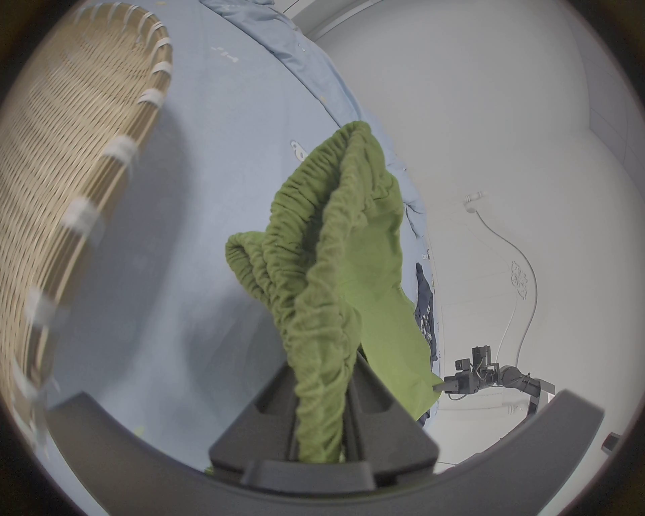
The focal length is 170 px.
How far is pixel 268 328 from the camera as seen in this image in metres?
0.134

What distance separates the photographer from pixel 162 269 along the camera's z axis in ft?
0.278

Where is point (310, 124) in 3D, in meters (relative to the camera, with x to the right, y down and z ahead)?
(-0.023, -0.250, 0.276)

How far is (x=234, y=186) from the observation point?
139 mm

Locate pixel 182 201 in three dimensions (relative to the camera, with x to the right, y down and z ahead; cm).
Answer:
(-10.2, -4.1, 10.1)

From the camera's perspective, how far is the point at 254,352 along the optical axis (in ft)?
0.391

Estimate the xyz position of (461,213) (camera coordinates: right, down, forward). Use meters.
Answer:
(1.027, -0.333, 1.053)

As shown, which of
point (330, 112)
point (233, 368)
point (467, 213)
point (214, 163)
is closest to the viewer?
point (233, 368)

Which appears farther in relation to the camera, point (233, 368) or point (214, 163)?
point (214, 163)

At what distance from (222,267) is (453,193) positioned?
1638 millimetres

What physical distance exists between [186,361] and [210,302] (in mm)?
43

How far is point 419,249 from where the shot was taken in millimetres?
864

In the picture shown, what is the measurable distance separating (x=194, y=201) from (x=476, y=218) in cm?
146.8

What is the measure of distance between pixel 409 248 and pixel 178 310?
2.376 feet

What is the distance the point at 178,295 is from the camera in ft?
0.295

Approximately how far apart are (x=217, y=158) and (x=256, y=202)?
0.056m

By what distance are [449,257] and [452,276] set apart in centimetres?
13.8

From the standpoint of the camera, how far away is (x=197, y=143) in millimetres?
113

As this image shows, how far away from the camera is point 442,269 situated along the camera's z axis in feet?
3.290

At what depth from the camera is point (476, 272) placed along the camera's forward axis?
84.0 cm

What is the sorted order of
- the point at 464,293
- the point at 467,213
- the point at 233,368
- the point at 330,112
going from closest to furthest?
1. the point at 233,368
2. the point at 330,112
3. the point at 464,293
4. the point at 467,213
